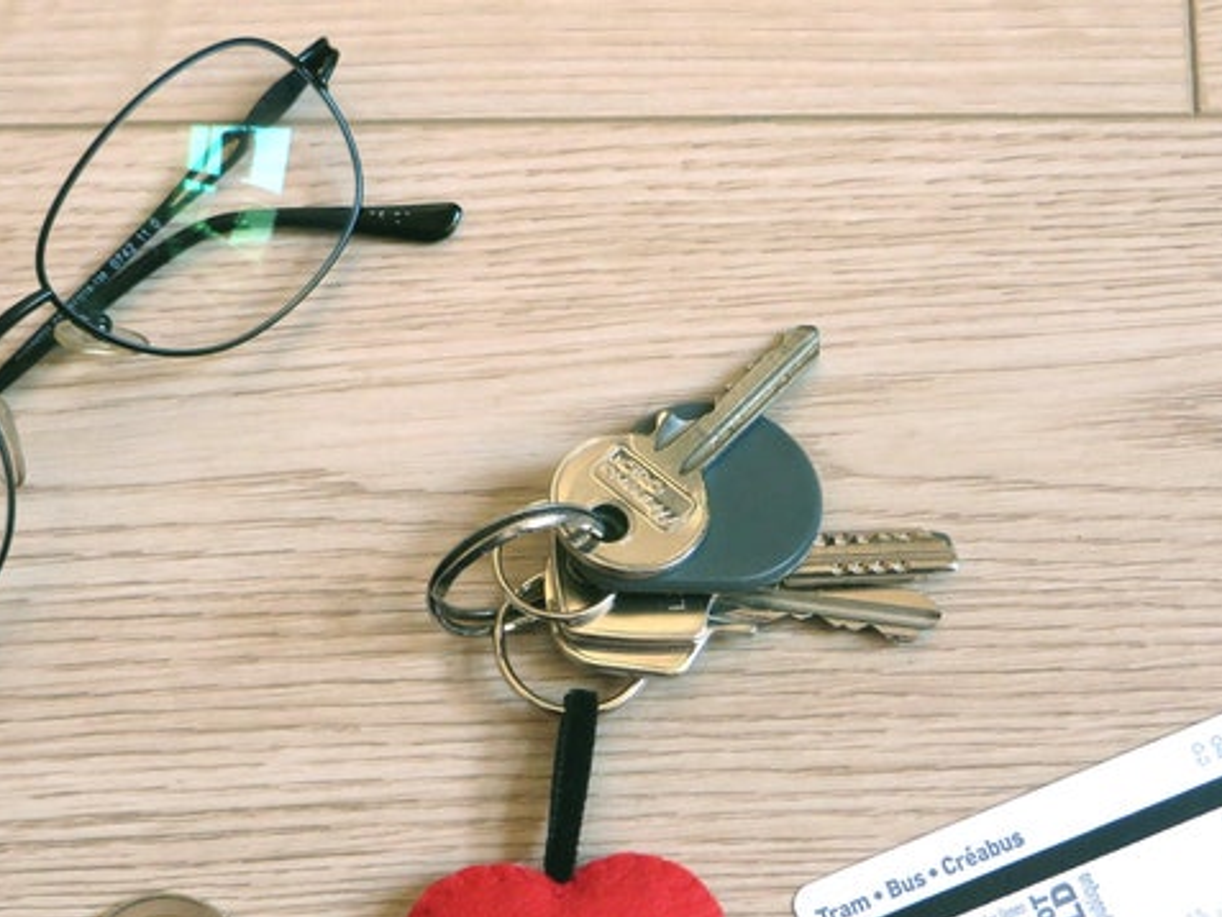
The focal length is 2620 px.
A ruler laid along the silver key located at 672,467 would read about 48 millimetres.
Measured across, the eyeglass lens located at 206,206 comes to 51 millimetres.
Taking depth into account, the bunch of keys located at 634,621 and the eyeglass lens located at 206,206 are 95 millimetres apart.
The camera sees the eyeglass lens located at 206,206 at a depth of 402 millimetres.
